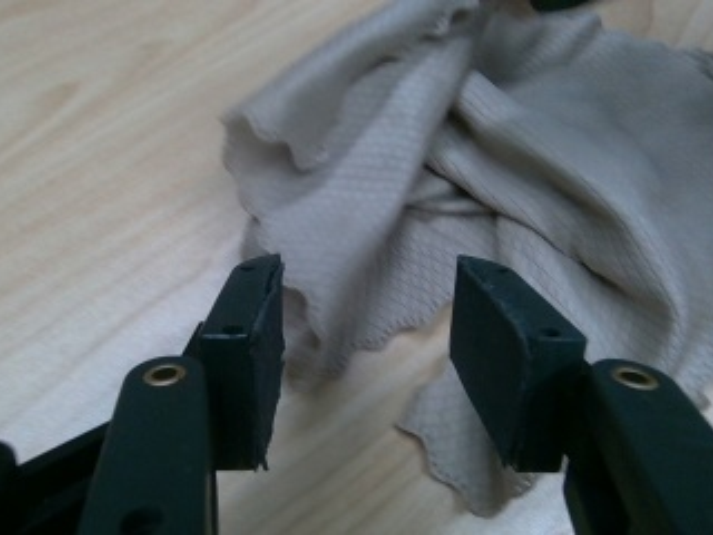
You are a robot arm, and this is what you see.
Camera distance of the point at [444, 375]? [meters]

0.13m.

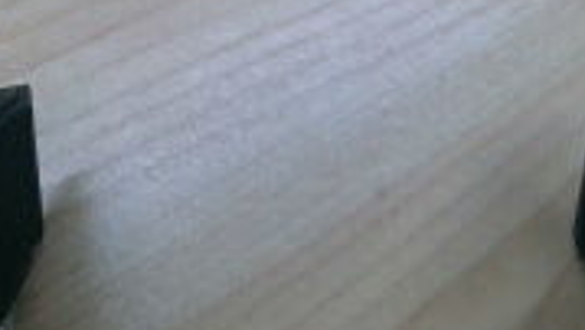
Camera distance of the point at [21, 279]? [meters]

0.09m.

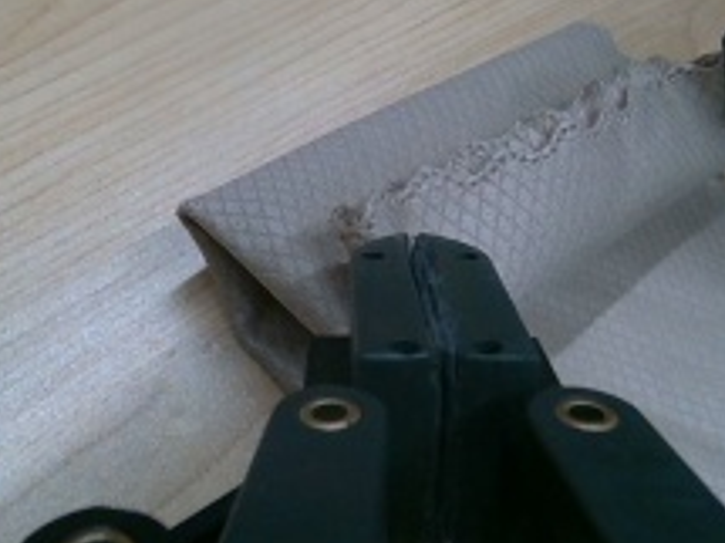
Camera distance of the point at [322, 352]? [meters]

0.09m.

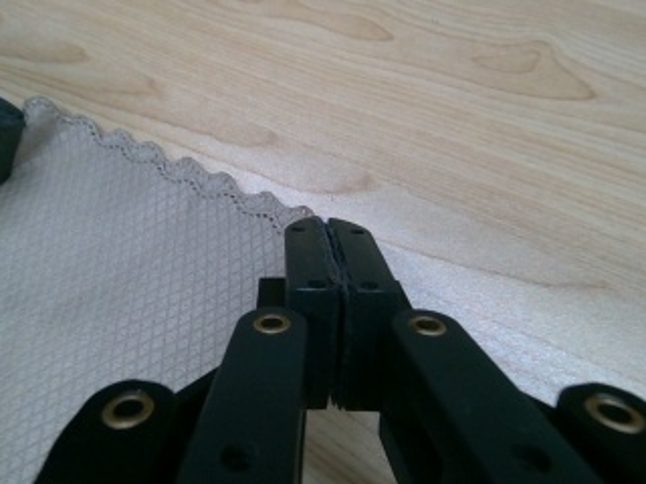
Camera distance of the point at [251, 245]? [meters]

0.10m.

